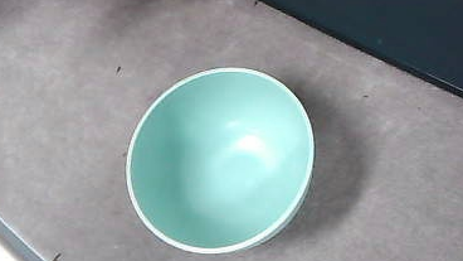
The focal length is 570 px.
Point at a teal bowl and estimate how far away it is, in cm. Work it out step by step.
Position in the image: (219, 158)
Opposite edges: (127, 160), (312, 160)
Apparent size = 312 - 127 = 185 px
Actual size: about 11.8 cm
Depth = focal length * actual size / apparent size = 570 * 11.8 / 185 = 36.4 cm
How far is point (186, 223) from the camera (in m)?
0.375
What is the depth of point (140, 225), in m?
0.408
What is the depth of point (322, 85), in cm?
39.8
